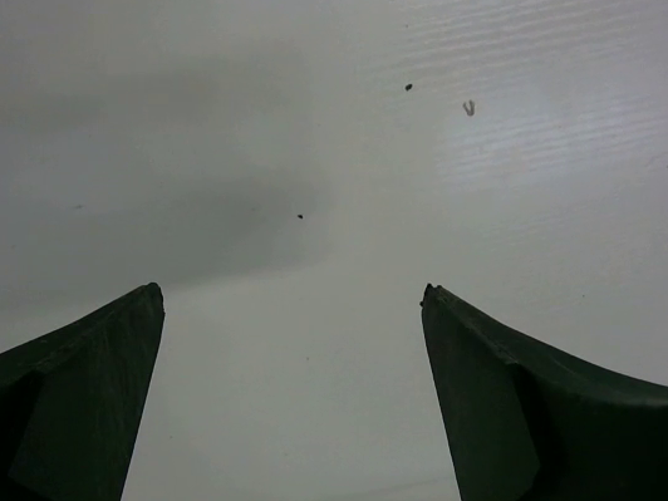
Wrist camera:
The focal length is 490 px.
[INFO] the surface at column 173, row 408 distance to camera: 11.4 inches
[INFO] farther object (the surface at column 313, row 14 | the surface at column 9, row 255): The surface at column 9, row 255
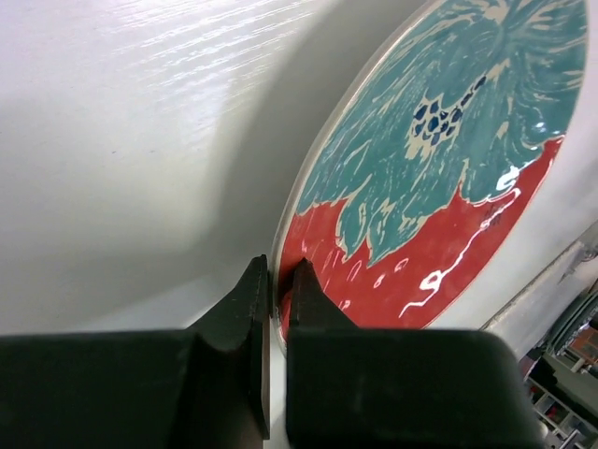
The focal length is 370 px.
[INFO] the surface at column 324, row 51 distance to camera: 4.7 inches
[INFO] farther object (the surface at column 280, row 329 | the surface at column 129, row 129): The surface at column 280, row 329
